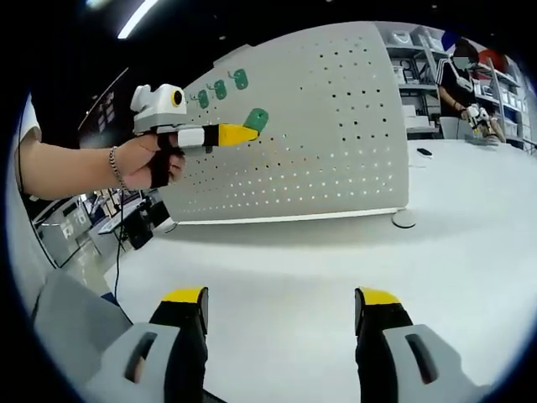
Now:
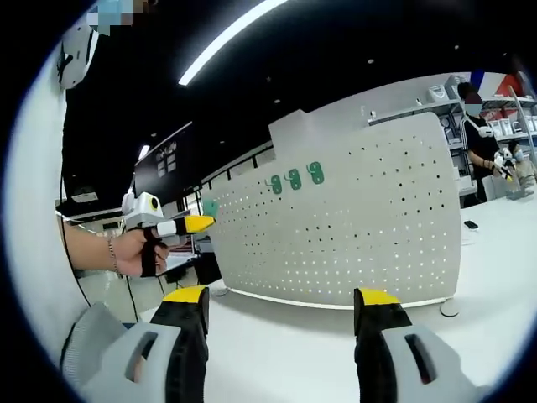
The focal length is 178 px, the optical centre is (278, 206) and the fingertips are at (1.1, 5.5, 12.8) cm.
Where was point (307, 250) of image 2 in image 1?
[251, 168]
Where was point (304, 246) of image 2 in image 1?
[247, 164]
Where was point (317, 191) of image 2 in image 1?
[244, 98]
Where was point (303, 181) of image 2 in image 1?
[227, 89]
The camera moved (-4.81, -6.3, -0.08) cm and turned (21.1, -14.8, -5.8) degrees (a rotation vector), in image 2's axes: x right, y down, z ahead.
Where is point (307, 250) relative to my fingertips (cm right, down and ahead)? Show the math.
Same point in image 1: (251, 168)
Lens distortion: too large to triangulate
Depth: about 38.6 cm
Right of the camera: about 6.5 cm
Down from the camera: about 9.9 cm
From the fingertips = (right, down, depth) - fingertips = (6.5, 9.9, 38.6) - (1.1, 5.5, 12.8) = (5.4, 4.4, 25.8) cm
Between the fingers? no
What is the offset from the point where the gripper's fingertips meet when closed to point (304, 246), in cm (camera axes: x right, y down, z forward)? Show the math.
Same point in image 1: (247, 164)
Lens distortion: too large to triangulate
Depth: about 39.0 cm
Right of the camera: about 5.7 cm
Down from the camera: about 9.0 cm
From the fingertips = (right, down, depth) - fingertips = (5.7, 9.0, 39.0) - (1.1, 5.5, 12.8) = (4.6, 3.5, 26.2) cm
Between the fingers? no
